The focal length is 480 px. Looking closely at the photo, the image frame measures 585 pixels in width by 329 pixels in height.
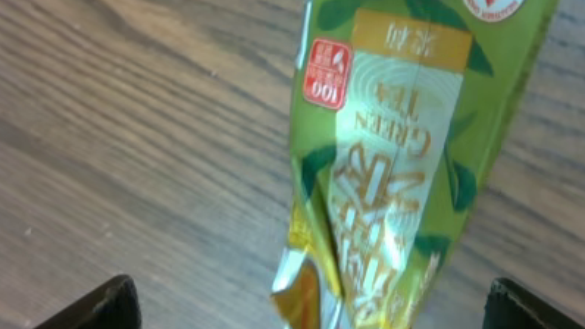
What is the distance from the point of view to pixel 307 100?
0.367ft

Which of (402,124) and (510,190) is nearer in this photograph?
(402,124)

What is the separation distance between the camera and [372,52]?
0.334 feet

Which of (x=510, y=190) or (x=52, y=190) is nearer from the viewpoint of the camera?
(x=510, y=190)

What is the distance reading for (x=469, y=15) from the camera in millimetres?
95

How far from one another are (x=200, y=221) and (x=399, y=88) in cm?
11.0

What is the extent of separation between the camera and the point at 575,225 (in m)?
0.14

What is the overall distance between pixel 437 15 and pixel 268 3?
0.07 meters

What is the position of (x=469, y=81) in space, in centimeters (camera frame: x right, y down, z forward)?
(3.8, -1.8, 9.9)

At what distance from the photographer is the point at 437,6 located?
3.76 inches

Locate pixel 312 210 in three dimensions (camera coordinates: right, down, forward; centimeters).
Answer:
(0.5, 1.2, 12.4)

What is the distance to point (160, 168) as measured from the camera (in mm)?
185

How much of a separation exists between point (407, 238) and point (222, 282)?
0.10 metres

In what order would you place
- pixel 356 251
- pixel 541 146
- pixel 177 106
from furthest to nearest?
pixel 177 106
pixel 541 146
pixel 356 251

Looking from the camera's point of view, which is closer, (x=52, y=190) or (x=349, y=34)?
(x=349, y=34)

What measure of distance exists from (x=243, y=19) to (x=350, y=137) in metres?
0.07

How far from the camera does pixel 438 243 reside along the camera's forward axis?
0.11m

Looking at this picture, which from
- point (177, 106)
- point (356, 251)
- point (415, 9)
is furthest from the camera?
point (177, 106)

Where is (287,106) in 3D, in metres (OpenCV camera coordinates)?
(-0.002, -0.020, 0.162)

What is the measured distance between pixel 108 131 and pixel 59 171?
0.106ft

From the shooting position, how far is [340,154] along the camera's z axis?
0.371 feet

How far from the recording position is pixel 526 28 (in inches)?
3.74

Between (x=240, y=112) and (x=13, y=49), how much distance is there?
0.327 feet
